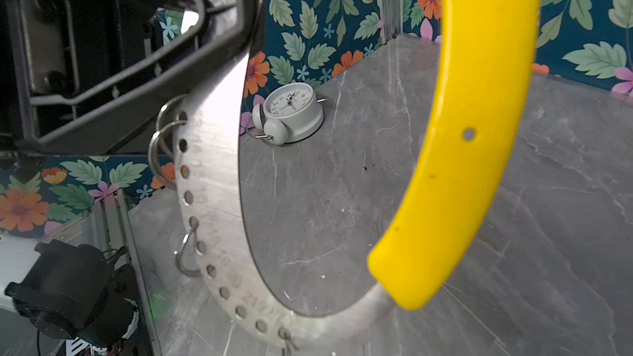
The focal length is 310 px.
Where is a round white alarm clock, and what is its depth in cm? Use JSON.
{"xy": [287, 118], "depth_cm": 56.7}
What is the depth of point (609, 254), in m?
0.33
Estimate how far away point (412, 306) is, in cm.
7.8
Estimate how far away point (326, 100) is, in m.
0.65
